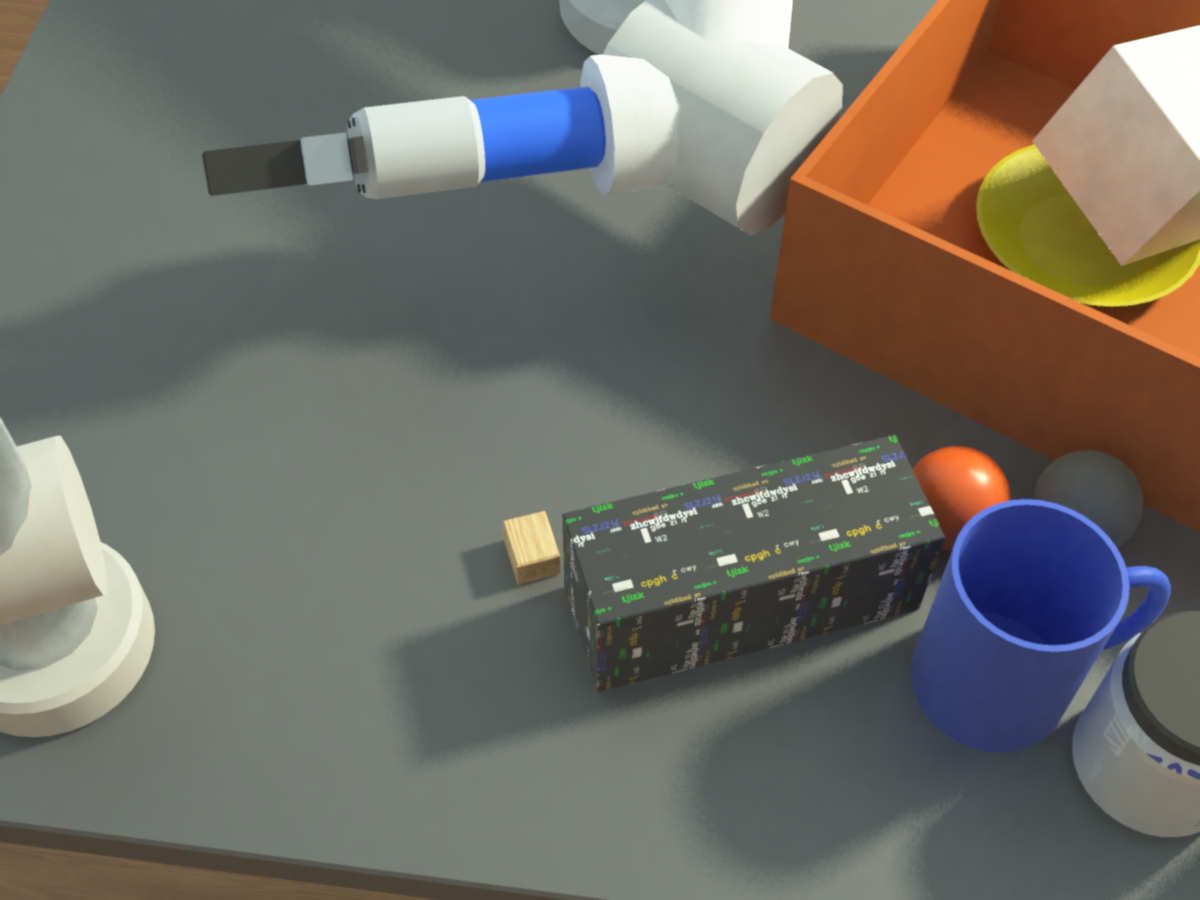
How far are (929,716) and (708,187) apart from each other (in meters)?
0.309

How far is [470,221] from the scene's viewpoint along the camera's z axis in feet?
3.216

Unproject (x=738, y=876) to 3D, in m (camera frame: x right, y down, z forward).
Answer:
(0.067, 0.206, 0.736)

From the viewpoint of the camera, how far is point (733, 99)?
32.48 inches

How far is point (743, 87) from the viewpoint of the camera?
82.5 cm

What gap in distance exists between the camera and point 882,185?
996mm

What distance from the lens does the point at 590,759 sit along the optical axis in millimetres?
770

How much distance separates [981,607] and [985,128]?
0.375 metres

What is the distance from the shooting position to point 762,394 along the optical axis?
2.960 ft

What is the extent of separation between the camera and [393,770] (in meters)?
0.766

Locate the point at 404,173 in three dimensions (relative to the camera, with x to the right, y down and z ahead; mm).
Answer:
(-102, -144, 792)

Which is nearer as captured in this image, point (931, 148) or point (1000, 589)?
point (1000, 589)

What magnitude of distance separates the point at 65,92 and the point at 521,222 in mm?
338

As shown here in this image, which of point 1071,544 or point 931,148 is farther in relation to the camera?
point 931,148

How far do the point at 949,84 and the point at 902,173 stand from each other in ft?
0.247

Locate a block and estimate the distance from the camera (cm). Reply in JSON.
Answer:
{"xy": [531, 547], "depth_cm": 81.7}

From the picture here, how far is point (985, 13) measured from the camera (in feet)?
3.331

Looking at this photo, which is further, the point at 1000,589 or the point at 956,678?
the point at 1000,589
